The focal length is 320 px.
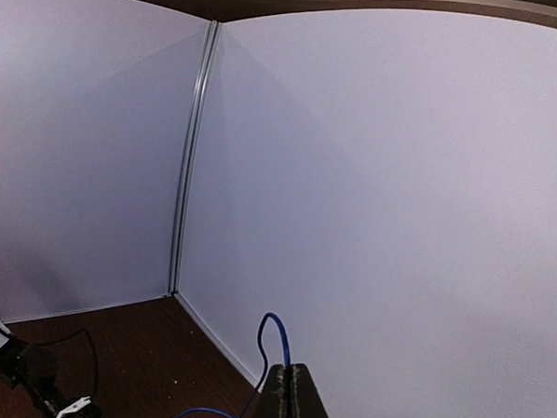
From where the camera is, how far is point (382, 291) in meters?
0.532

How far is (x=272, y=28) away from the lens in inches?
27.58

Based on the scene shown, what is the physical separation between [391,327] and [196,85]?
33.46 inches

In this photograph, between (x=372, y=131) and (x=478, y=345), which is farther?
(x=372, y=131)

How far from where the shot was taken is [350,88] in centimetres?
55.7

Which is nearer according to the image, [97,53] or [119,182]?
[97,53]

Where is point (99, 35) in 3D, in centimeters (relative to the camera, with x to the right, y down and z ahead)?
(-47.2, -45.4, 65.2)

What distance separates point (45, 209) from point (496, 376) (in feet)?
3.577

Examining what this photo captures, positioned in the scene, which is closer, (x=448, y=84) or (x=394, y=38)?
(x=448, y=84)

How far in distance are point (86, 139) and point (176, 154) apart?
297 mm

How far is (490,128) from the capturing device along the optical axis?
1.260ft

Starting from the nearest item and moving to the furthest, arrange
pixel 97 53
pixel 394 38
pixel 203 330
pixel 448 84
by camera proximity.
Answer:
pixel 448 84 < pixel 394 38 < pixel 97 53 < pixel 203 330

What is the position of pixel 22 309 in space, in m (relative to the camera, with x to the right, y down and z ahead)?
(-0.801, 0.312, 0.728)

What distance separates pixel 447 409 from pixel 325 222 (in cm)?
43.2

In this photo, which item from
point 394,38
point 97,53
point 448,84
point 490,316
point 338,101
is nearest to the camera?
point 490,316

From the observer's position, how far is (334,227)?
0.602 m

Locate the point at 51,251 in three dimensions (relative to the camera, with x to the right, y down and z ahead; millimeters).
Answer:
(-671, 125, 763)

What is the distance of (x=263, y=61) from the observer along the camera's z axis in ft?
2.398

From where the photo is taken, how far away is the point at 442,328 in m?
0.447

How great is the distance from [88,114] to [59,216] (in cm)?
29.8

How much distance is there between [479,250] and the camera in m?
0.408

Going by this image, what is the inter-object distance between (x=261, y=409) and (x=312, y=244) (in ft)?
1.913

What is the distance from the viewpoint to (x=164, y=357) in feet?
2.558
